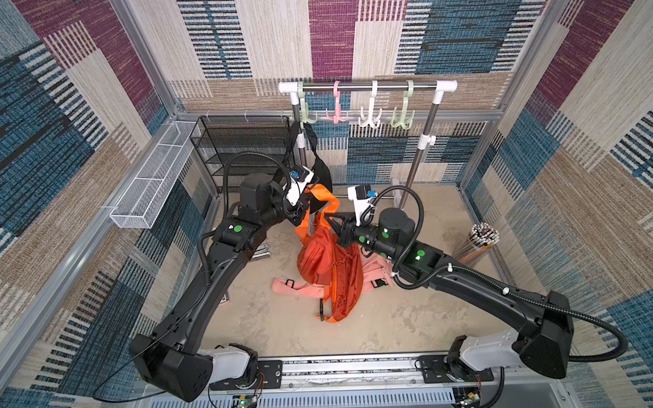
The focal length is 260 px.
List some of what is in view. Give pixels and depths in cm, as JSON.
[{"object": "white wire basket", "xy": [173, 142], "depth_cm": 90.7}, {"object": "pink hook", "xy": [337, 119], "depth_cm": 76.0}]
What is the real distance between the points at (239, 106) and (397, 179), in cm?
73.3
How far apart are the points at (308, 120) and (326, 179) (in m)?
0.222
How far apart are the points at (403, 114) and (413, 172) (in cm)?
23.6
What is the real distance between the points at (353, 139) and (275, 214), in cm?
62.2
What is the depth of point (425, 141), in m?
0.800
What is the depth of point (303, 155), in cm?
87.3
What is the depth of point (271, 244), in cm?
102.9
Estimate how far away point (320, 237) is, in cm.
68.7
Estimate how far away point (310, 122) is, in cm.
79.1
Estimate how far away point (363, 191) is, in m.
0.574
